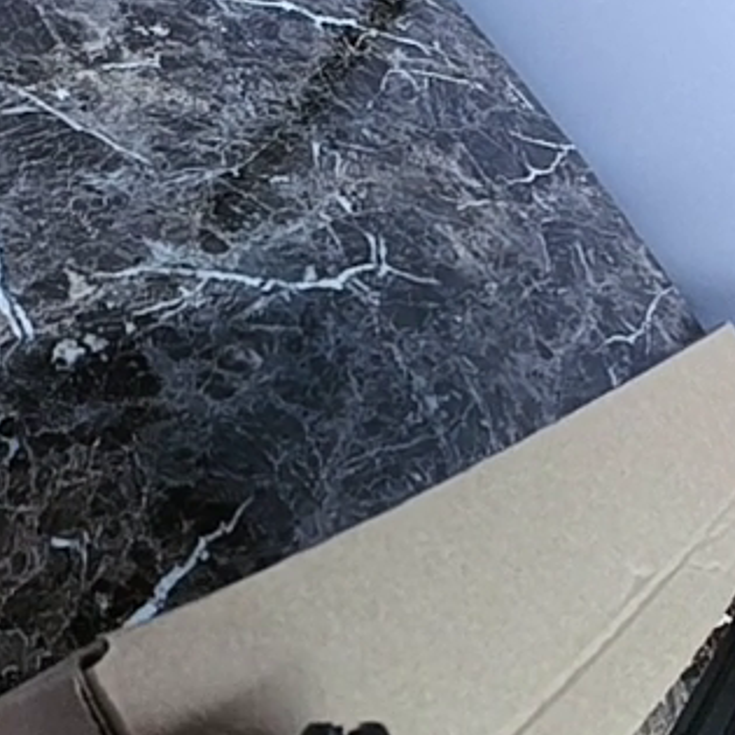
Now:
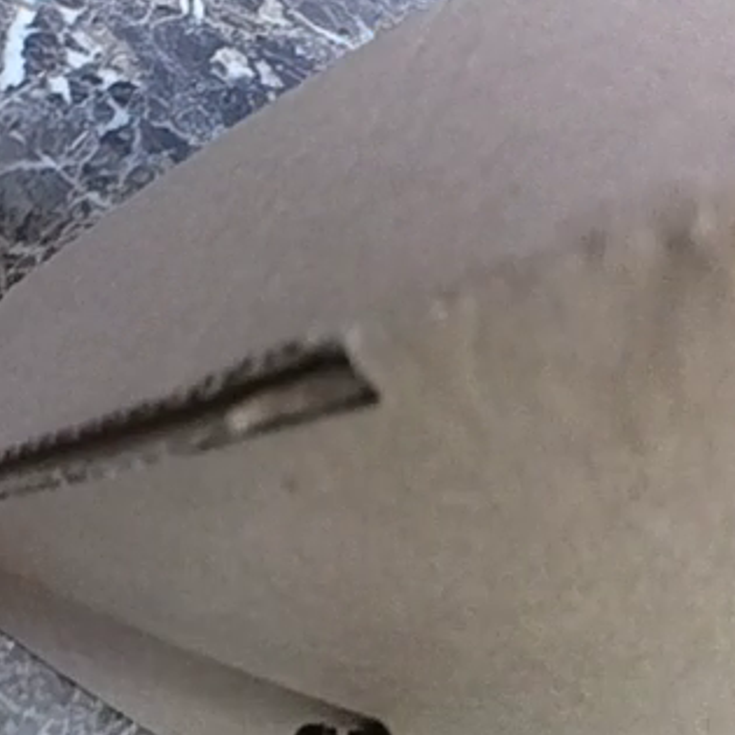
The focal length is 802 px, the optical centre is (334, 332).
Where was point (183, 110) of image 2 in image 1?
[49, 412]
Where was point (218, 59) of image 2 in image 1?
[56, 356]
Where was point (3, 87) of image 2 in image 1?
out of view
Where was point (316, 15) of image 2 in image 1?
[112, 263]
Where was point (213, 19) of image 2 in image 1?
[41, 327]
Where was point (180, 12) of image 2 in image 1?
[17, 339]
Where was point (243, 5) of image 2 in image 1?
[57, 298]
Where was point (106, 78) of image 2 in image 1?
out of view
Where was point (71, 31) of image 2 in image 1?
out of view
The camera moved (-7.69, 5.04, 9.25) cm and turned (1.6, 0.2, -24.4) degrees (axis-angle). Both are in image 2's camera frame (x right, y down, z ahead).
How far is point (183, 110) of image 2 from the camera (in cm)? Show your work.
Match in image 1: (49, 412)
Lens distortion: too large to triangulate
Estimated depth ≈ 20.8 cm
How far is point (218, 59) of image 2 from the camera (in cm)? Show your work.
Match in image 1: (56, 356)
Lens distortion: too large to triangulate
Estimated depth ≈ 22.5 cm
